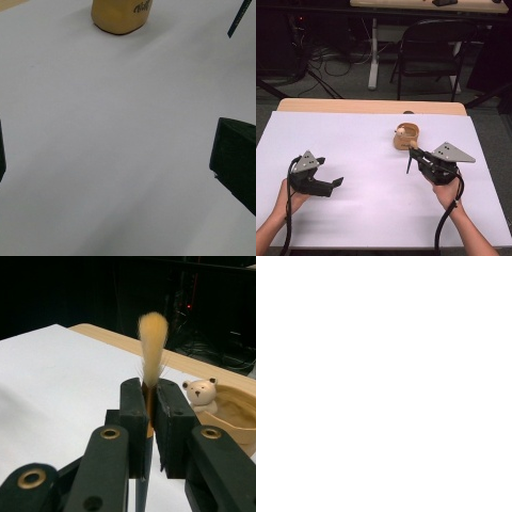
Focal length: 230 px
(1) For this photo, is the spot at pixel (37, 155) or the bowl seen at (122, 14) closer to the camera? Tell me briefly.
Solution: It looks like the spot at pixel (37, 155) is nearer.
(2) What's the depth of the spot at pixel (62, 214) in this frame? [inches] Tell me briefly.
Solution: Estimated at 6.1 in.
(3) Estimate the real-world distance between the bowl seen at (122, 14) and the spot at pixel (37, 155). [inches] Tell me briefly.
Solution: It comes to 8.2 in.
(4) i need the depth for the spot at pixel (235, 101)
[inches] Tell me briefly.
Solution: Around 10.1 in.
(5) Could you figure out which of the spot at pixel (90, 37) and the spot at pixel (192, 159) is farther away? Tell me briefly.
Solution: The spot at pixel (90, 37), I'd say.
(6) Give me the difference in range between the spot at pixel (232, 9) and the spot at pixel (134, 111), the first being farther. [inches] Tell me briefly.
Solution: About 7.0 in.
(7) I need the actual distance from the spot at pixel (62, 214) to the spot at pixel (232, 9), not the on-screen one. [inches] Tell me briefly.
Solution: The distance is about 16.3 in.
(8) What is the true 3D distance from the spot at pixel (90, 37) to the spot at pixel (192, 159)? [inches] Tell me briefly.
Solution: That's roughly 8.1 in.
